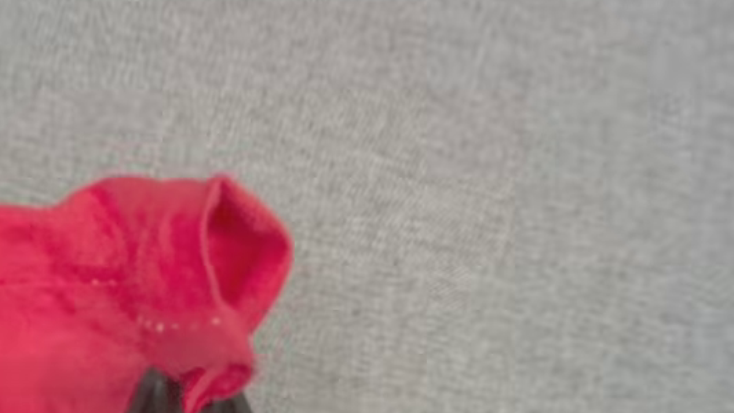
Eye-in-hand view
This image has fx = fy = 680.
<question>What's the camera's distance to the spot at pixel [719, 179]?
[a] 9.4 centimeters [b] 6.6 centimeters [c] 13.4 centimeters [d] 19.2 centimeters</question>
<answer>[d] 19.2 centimeters</answer>
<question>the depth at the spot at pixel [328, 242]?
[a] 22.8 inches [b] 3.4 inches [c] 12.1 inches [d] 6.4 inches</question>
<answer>[d] 6.4 inches</answer>
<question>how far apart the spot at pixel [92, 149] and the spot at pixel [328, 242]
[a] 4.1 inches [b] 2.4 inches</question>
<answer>[b] 2.4 inches</answer>
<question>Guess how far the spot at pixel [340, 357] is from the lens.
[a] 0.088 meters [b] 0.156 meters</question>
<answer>[b] 0.156 meters</answer>
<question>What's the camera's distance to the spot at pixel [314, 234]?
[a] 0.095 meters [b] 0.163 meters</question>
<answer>[b] 0.163 meters</answer>
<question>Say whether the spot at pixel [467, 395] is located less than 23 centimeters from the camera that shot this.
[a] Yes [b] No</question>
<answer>[a] Yes</answer>
